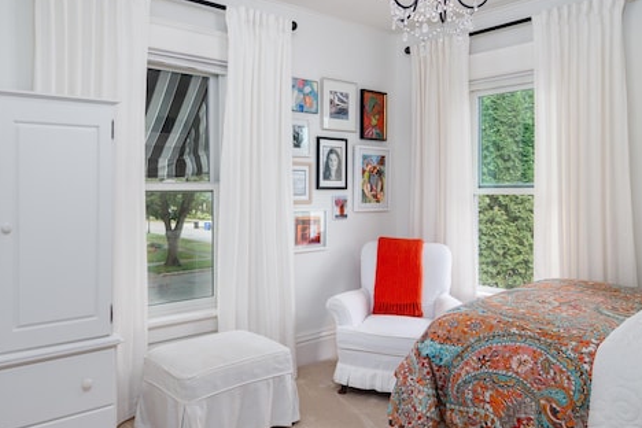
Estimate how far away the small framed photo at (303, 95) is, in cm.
386.9
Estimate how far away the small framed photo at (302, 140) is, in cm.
387.7
